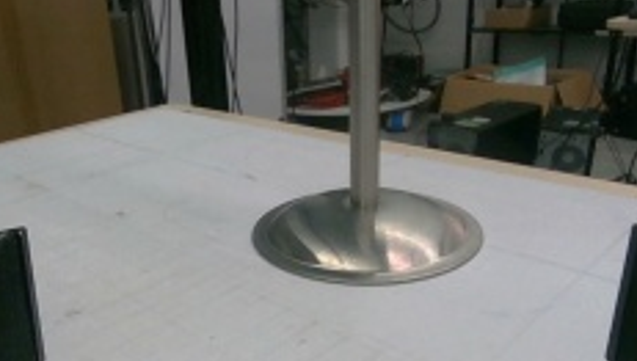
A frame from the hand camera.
The range from the camera to the surface at (164, 128) is 2.3 ft.
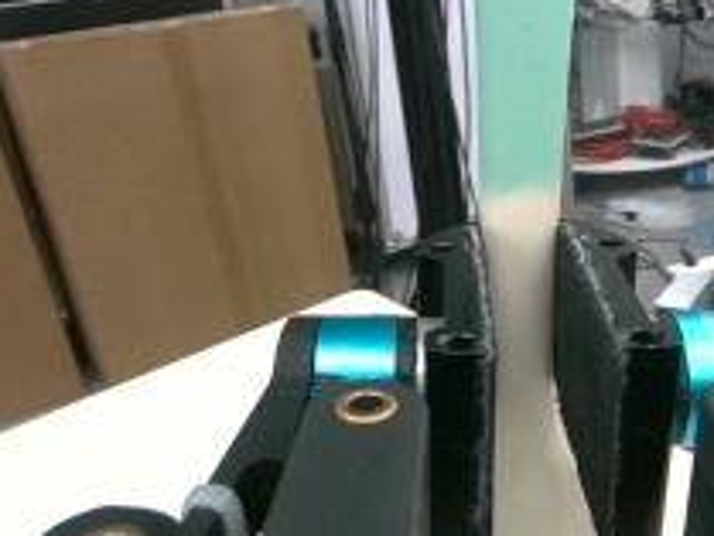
The range from the camera to the surface at (158, 421) is 2.1 ft.
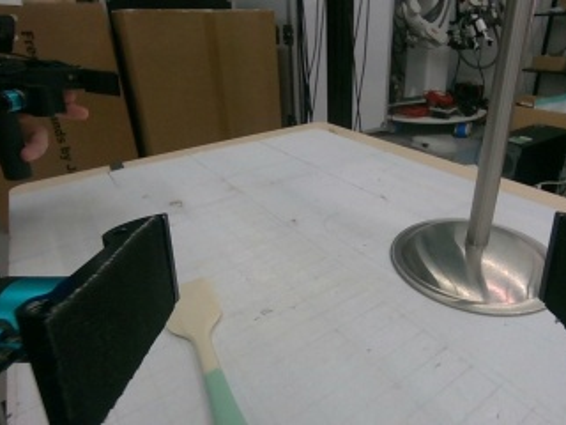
The range from the camera to the surface at (158, 181) is 1.8 ft.
